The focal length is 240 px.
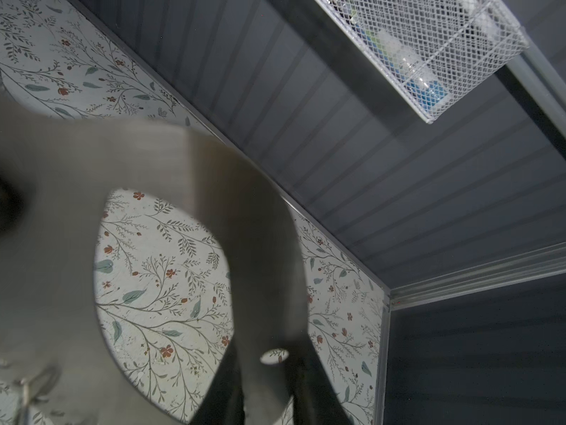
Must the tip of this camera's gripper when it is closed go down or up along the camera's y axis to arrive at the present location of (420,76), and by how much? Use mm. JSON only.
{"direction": "up", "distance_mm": 211}

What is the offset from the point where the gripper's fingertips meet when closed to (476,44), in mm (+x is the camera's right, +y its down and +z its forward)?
(217, -222, 173)

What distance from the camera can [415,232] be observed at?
1.894ft

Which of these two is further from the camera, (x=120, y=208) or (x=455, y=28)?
(x=120, y=208)

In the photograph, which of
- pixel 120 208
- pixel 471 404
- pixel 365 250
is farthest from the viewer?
pixel 365 250

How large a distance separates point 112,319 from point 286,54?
504mm

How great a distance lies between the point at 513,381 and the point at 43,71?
967mm

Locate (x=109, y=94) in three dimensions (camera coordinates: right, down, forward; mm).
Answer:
(-353, -223, 465)

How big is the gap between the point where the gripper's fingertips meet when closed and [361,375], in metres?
0.525

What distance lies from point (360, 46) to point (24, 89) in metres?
0.539

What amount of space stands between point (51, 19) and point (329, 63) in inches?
22.56

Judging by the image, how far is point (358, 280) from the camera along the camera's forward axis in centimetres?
63.7

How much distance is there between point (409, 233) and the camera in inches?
23.12

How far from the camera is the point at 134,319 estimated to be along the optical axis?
33.7 cm

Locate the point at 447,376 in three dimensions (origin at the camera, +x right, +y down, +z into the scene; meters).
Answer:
(0.334, 0.311, 0.503)

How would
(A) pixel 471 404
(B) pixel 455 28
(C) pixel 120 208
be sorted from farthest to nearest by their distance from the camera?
(A) pixel 471 404 → (C) pixel 120 208 → (B) pixel 455 28

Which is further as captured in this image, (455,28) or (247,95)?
(247,95)

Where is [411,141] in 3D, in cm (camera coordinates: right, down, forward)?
(24.4, -12.7, 46.1)

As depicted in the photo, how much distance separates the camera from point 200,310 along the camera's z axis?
15.41 inches

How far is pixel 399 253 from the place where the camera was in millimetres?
632

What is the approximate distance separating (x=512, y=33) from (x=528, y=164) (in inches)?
10.16

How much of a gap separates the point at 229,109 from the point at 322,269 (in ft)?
1.399

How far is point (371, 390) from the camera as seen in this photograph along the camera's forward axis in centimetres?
51.0

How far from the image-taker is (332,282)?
58.4 cm

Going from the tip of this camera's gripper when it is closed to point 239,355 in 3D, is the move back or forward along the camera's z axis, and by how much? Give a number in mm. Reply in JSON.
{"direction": "back", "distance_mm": 17}

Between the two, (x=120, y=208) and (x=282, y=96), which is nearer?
(x=120, y=208)

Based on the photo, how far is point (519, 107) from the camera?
375 millimetres
